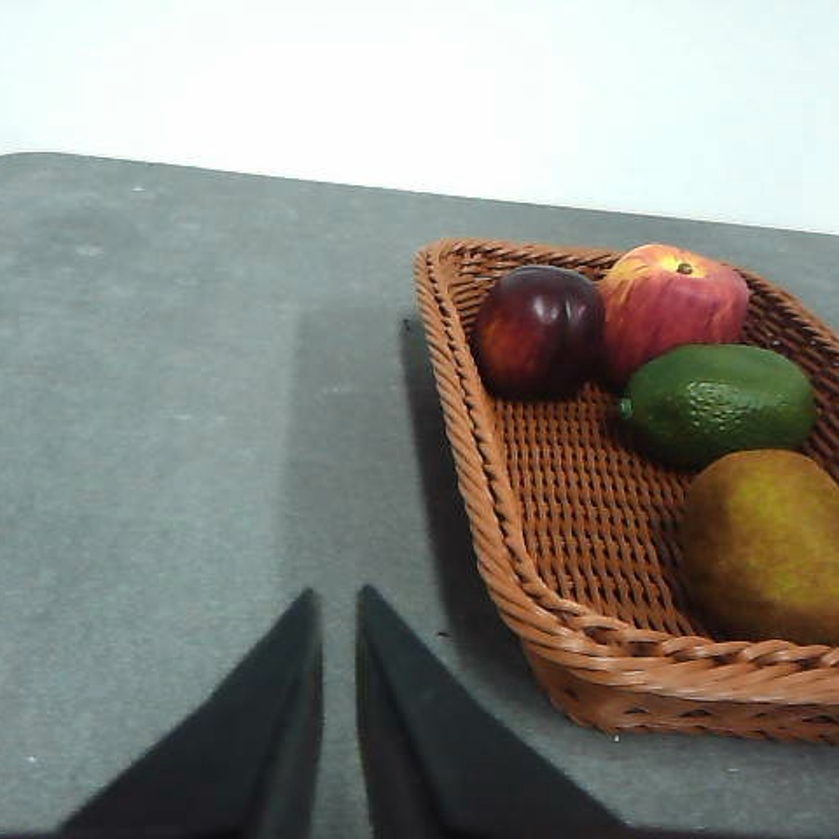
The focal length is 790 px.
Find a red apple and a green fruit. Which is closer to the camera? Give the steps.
Red apple: at (670, 296), depth: about 37.2 cm
Green fruit: at (701, 402), depth: about 33.3 cm
Compare the depths: 33.3 < 37.2
Answer: green fruit
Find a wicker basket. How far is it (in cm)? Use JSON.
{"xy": [574, 514], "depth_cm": 32.7}
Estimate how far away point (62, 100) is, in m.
0.667
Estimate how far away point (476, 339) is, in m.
0.394
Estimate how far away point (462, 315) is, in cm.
41.7
